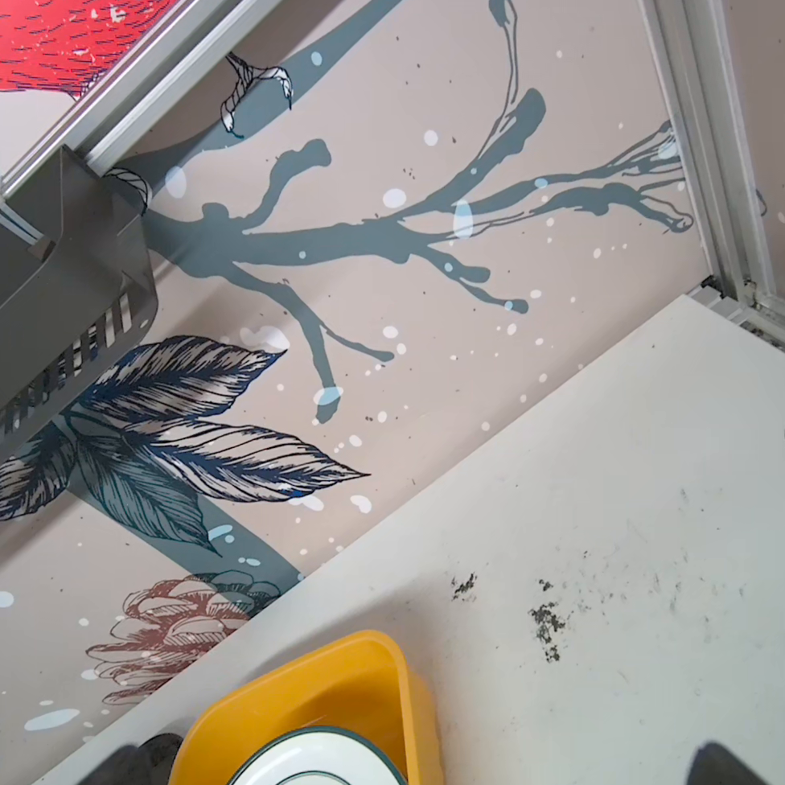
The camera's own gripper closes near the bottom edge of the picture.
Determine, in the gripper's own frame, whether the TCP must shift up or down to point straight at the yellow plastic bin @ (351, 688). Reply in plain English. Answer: To aim directly at the yellow plastic bin @ (351, 688), the end effector must shift, in its own frame, down.
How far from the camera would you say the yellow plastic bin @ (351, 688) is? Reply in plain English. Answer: Judging by eye, the yellow plastic bin is 47.6 cm from the camera.
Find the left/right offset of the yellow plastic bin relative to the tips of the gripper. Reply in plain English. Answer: The horizontal offset in the image from the tool tip to the yellow plastic bin is 6.3 cm to the left.
